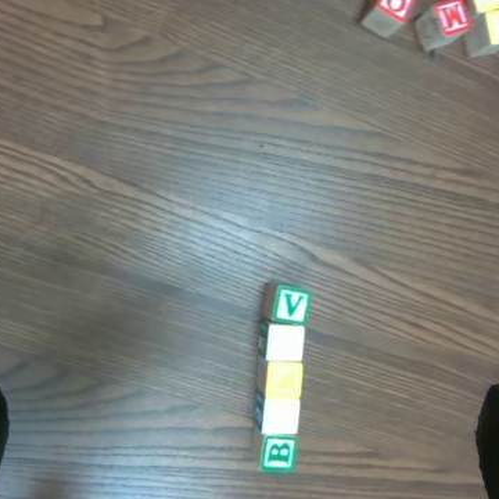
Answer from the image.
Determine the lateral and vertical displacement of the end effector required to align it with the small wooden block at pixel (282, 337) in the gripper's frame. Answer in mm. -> right: 38, down: 153
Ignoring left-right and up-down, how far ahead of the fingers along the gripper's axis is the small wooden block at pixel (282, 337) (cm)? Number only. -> 22.8
